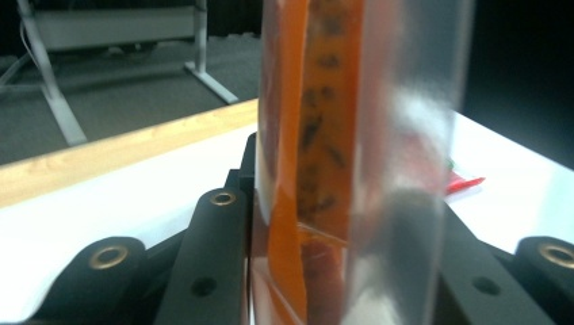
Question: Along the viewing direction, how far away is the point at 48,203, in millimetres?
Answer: 242 millimetres, roughly.

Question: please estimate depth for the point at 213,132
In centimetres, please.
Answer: That's 38.2 centimetres.

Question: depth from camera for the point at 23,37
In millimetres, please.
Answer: 1342 millimetres from the camera.

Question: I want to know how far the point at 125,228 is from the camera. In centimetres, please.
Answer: I'd say 23.8 centimetres.

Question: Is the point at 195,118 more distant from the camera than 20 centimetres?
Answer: yes

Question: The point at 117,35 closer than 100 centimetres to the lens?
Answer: no

